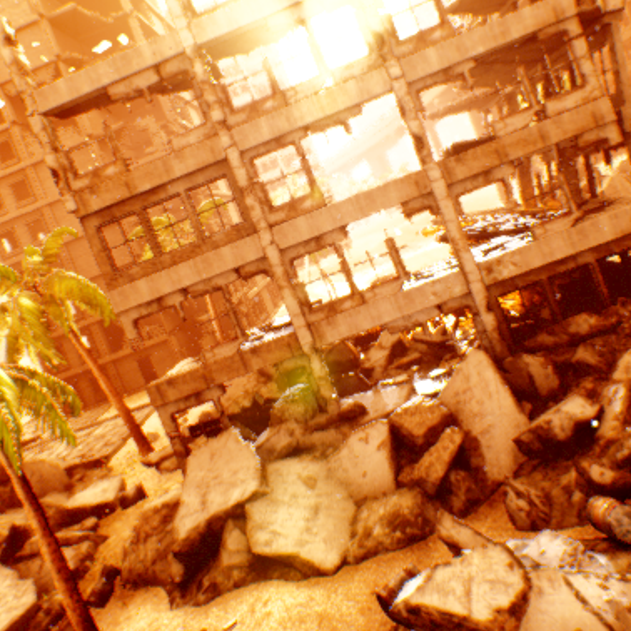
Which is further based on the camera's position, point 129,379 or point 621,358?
point 129,379

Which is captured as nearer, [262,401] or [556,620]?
[556,620]

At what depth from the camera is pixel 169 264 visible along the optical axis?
51.0 feet

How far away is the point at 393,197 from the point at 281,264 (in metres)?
3.67

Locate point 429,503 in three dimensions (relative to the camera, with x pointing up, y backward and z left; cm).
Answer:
(-391, -1228, -245)

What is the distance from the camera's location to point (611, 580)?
7.87 meters

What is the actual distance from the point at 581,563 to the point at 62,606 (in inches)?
521

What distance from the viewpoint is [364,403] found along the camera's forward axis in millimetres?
16518

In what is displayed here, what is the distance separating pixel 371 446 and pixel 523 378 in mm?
4222

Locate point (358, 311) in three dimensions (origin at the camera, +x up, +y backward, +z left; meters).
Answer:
(0.23, -15.33, -1.20)

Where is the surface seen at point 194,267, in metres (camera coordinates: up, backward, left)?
(1.47, -15.39, 3.51)

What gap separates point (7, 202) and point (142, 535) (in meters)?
32.6

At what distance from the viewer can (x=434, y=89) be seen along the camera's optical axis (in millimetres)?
65470

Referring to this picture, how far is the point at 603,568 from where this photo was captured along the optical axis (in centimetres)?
815

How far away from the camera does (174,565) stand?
1364 cm

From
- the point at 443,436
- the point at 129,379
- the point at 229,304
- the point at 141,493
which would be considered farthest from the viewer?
the point at 129,379

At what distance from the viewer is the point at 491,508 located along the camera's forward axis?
472 inches

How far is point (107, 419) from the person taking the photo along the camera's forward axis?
107 ft

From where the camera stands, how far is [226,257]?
1527 cm

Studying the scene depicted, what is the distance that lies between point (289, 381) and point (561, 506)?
1182 cm

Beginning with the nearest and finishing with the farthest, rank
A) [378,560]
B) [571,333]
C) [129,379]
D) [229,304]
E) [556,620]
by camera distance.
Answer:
1. [556,620]
2. [378,560]
3. [571,333]
4. [229,304]
5. [129,379]

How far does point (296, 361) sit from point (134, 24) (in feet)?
122
